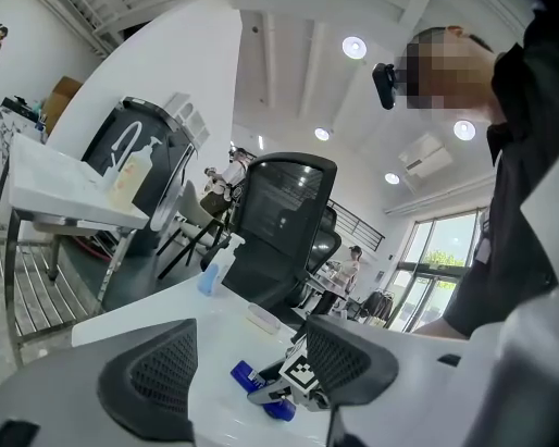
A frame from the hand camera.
| true distance the spot at pixel x=301, y=108 to the spot at pixel x=253, y=135 | 2.25 m. |
| pixel of the bottle | x=244, y=376 |
